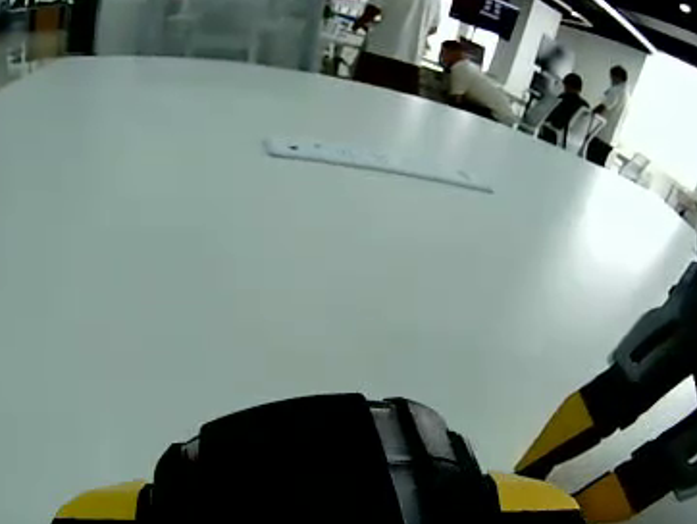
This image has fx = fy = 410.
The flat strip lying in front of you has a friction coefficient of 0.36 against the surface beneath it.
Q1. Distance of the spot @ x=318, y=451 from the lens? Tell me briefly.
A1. That's 0.067 meters.

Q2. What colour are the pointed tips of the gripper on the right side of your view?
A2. Yellow and black

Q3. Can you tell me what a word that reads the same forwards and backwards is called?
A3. A word that reads the same forwards and backwards is called a palindrome.

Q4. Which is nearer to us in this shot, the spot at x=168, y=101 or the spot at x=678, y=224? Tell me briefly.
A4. The spot at x=168, y=101 is the nearer one.

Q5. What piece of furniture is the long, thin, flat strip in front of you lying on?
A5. Table

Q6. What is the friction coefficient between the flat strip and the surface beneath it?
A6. The friction coefficient is 0.36.

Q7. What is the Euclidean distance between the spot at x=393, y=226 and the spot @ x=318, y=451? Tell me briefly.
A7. roughly 0.288 meters

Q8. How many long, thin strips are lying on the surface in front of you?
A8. There is one strip lying on it.

